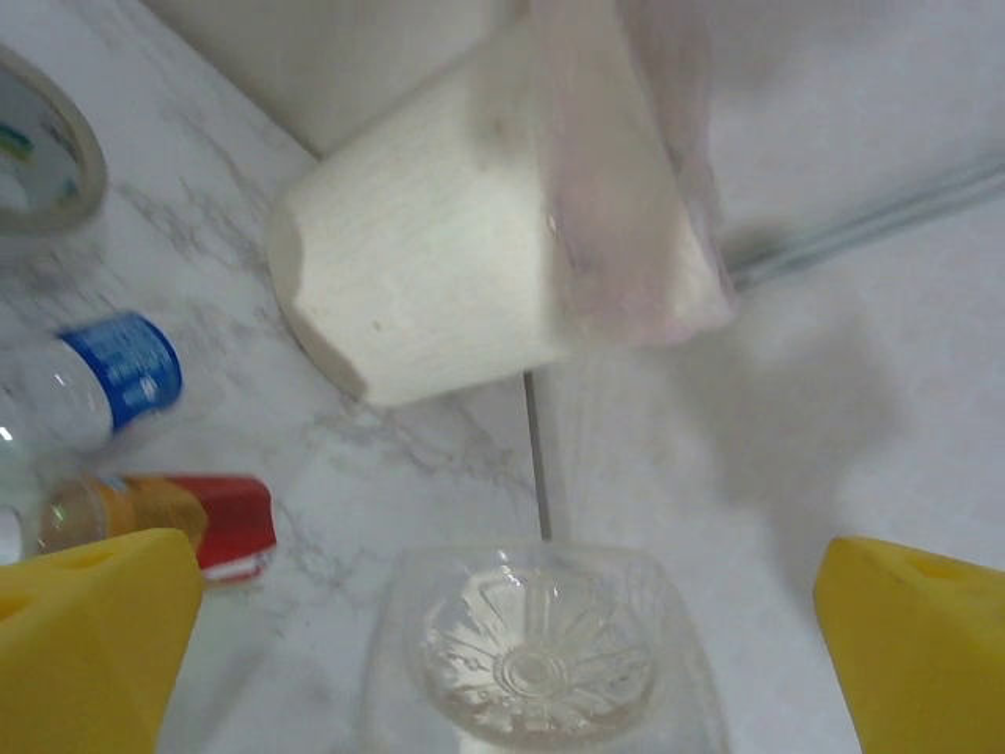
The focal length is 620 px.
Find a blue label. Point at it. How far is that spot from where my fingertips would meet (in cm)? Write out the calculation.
Where the fingertips would meet: at (506, 566), depth ≈ 9.5 cm
Blue label: at (131, 357), depth ≈ 28.6 cm
Forward = object depth − fingertip depth = 28.6 − 9.5 = 19.1 cm
Right of the fingertips ≈ -17.4 cm
Down from the fingertips ≈ -3.8 cm
Distance = √(forward² + right² + down²) = √(19.1² + (-17.4)² + (-3.8)²) = 26.1 cm
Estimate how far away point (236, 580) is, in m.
0.309
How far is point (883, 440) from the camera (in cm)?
64.1
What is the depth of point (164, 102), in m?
0.430
